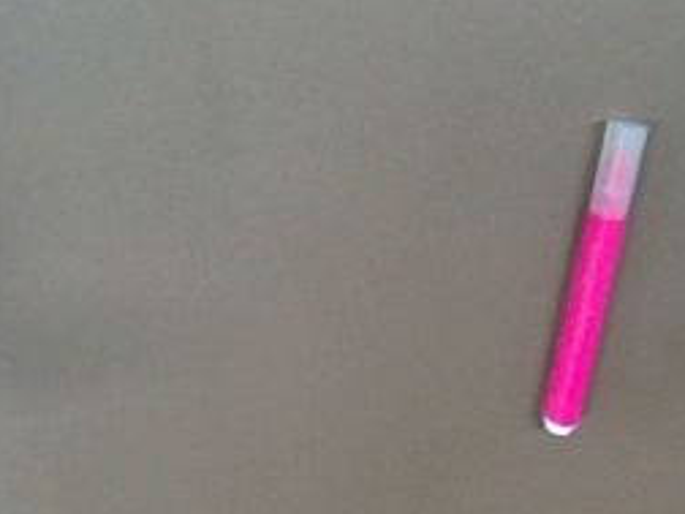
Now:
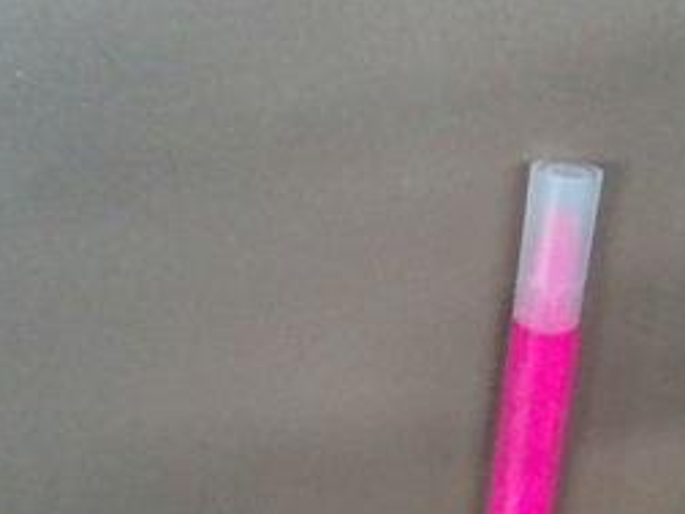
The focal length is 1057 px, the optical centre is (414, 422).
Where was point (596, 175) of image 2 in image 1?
[645, 129]
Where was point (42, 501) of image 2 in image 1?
[269, 333]
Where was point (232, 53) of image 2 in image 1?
[441, 48]
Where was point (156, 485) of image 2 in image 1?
[348, 321]
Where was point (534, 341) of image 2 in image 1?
[603, 226]
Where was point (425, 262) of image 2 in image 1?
[538, 177]
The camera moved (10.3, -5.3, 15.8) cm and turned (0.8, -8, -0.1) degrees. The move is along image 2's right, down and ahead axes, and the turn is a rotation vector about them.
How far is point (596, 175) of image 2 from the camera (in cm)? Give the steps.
Match in image 1: (645, 129)
Lens distortion: small
With the camera's turn undone = (645, 129) rotated by (-0.8, 8, 0.1) degrees = (805, 134)
Disparity in x = 805 - 596 = 209 px
Pixels from centre = 805 - 414 = 391 px
Depth = (focal length × move right - pixels from centre × move ahead) / disparity = (1057 × 10.3 - 391 × 15.8) / 209 = (10887.1 - 6177.8) / 209 = 4709.3 / 209 = 22.5 cm
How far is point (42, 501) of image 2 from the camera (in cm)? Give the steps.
Match in image 1: (269, 333)
Lens distortion: small
With the camera's turn undone = (269, 333) rotated by (-0.8, 8, 0.1) degrees = (418, 349)
Disparity in x = 418 - 42 = 376 px
Pixels from centre = 418 - 414 = 4 px
Depth = (focal length × move right - pixels from centre × move ahead) / disparity = (1057 × 10.3 - 4 × 15.8) / 376 = (10887.1 - 63.2) / 376 = 10823.9 / 376 = 28.8 cm
